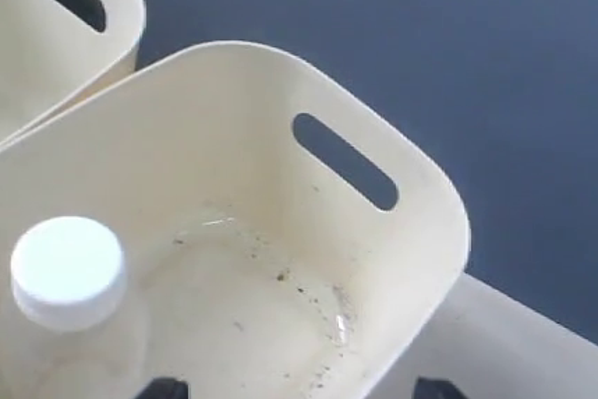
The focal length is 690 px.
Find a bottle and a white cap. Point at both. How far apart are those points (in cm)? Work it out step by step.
Bottle: pixel (73, 329), depth ≈ 26.1 cm
White cap: pixel (69, 265), depth ≈ 25.3 cm
Offset in the image plane ≈ 2.4 cm
Depth offset = 26.1 − 25.3 = 0.8 cm
Total distance = √(offset in the image plane² + depth offset²) = √(2.4² + 0.8²) = 2.5 cm
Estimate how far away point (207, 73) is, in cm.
35.7
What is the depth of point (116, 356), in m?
0.289
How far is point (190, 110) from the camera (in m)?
0.368
